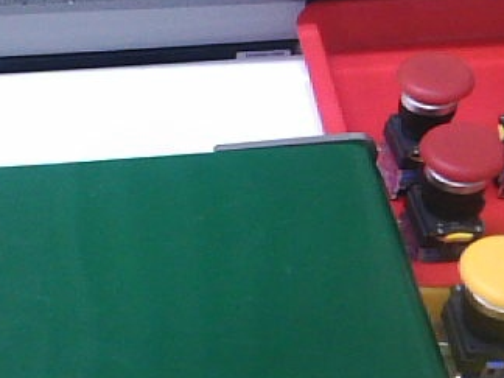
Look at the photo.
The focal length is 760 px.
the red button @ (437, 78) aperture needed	0.036 metres
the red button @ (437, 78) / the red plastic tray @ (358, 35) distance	0.143 metres
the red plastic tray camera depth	0.523 metres
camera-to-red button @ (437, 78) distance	0.392 metres
